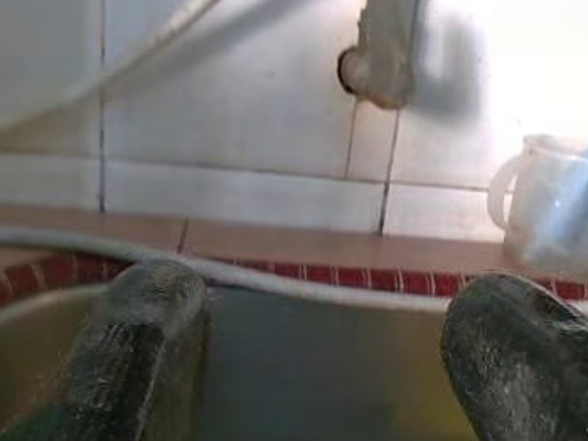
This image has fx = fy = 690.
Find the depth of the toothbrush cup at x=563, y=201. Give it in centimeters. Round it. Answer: 41
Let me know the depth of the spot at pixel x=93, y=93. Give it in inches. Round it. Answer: 17
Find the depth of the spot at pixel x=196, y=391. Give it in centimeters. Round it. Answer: 9
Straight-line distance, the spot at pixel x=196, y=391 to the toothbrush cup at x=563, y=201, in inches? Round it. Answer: 14
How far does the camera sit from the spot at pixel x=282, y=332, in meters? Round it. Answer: 0.39
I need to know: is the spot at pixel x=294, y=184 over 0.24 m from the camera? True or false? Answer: true
